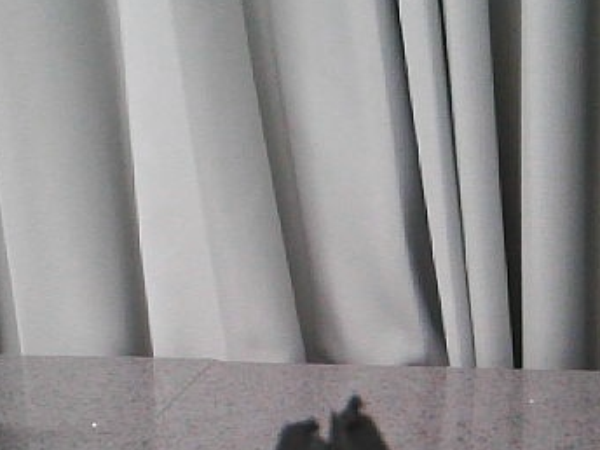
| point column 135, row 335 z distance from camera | 742 millimetres. |
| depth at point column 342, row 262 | 703 millimetres. |
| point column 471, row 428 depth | 534 millimetres. |
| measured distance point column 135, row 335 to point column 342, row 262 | 193 millimetres. |
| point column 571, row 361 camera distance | 656 millimetres. |
